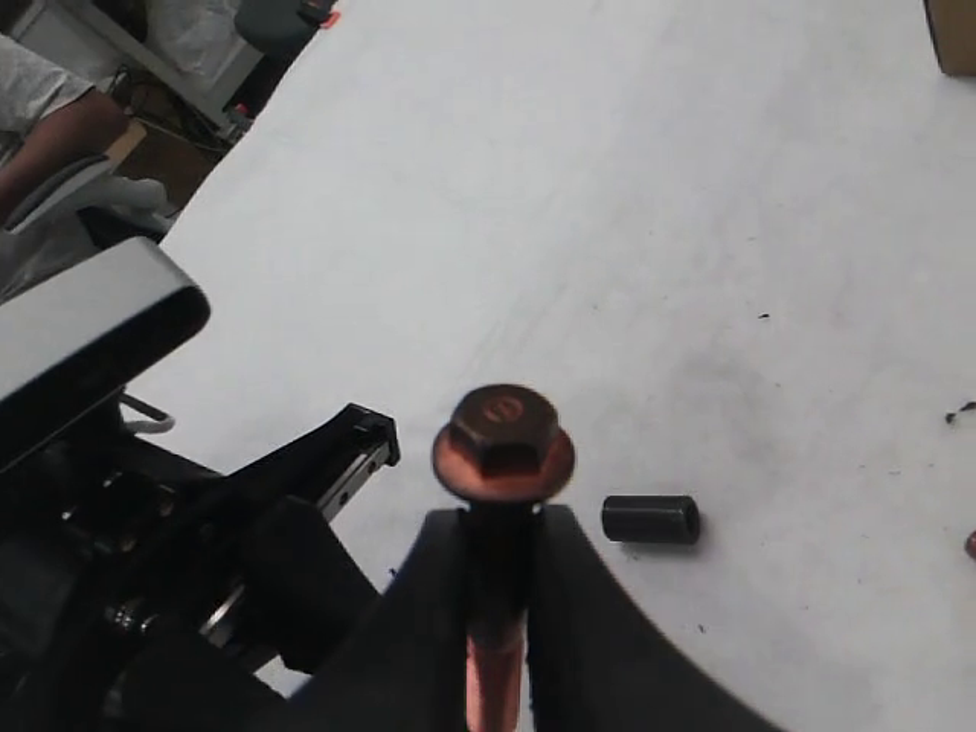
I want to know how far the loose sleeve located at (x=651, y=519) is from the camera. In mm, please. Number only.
280

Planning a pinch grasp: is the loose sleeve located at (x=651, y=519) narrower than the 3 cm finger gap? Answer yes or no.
yes

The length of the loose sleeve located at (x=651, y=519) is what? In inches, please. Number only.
1.5

